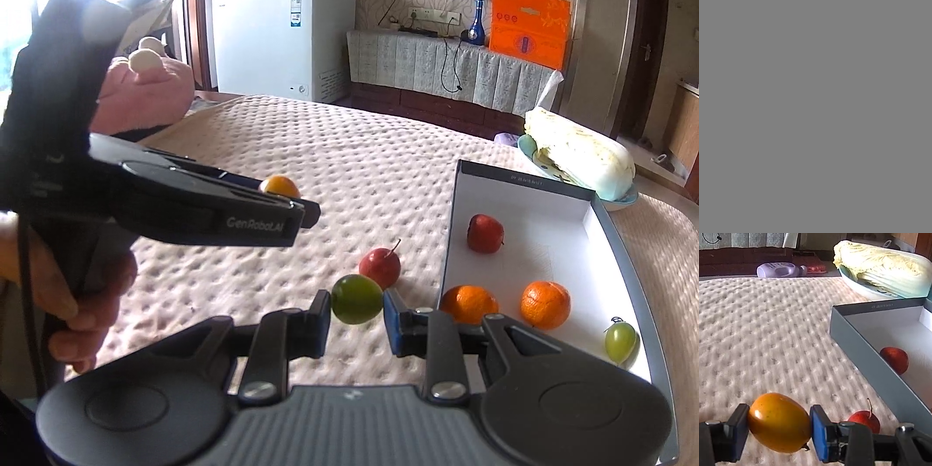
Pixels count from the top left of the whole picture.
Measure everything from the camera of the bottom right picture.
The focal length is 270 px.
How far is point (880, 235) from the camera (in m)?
3.274
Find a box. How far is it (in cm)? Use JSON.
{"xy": [863, 345], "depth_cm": 27.2}
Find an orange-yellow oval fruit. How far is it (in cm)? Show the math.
Location: (779, 423)
Edge pixels: (750, 406), (809, 440)
Apparent span = √((809 - 750)² + (440 - 406)²) = 68 px
True span ≈ 3.5 cm
Distance = focal length × true span / apparent span = 270 × 3.5 / 68 = 13.9 cm
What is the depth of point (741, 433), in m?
0.119
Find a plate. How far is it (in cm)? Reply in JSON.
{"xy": [859, 287], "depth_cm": 42.0}
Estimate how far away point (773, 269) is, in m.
1.627
